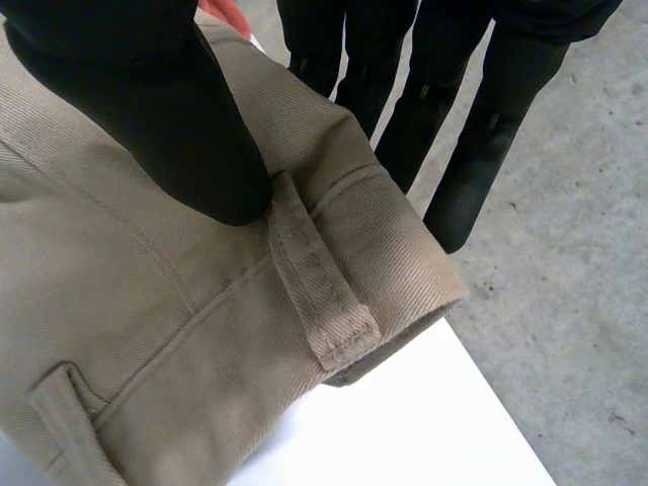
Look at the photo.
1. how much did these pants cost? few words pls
can't tell from a photo
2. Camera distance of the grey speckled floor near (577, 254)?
Approx. 492 millimetres.
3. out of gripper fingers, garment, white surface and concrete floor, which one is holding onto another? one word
fingers
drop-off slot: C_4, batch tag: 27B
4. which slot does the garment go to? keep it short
slot C_4
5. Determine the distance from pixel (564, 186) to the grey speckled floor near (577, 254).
Approx. 87 millimetres.
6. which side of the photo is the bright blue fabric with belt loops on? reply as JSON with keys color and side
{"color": "tan, not bright blue", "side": "left"}
